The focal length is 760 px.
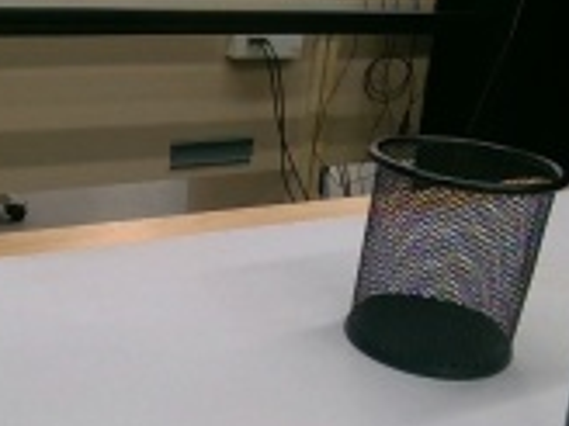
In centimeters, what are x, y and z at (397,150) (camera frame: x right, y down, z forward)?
(5.4, -3.1, 40.5)

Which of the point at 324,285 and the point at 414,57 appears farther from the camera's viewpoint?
the point at 414,57

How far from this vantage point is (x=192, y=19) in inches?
48.72

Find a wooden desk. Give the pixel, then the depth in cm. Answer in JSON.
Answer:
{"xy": [88, 91], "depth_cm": 152.0}

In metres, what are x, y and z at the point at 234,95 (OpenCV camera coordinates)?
(-0.117, -0.259, 1.704)

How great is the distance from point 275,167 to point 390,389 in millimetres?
1481

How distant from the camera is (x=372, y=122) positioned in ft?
6.35

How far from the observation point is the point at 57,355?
34.6 cm

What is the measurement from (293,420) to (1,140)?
4.222 feet

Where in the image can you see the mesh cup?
(449, 254)

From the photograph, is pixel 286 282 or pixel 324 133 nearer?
pixel 286 282

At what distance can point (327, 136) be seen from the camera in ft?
6.15

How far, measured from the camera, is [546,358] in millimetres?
412

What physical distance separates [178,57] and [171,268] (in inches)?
47.34

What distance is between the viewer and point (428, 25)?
151.8cm

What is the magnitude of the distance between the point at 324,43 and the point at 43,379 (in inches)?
60.36

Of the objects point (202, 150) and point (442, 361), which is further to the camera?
point (202, 150)

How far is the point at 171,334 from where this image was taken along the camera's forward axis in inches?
15.06

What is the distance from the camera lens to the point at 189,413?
0.32m
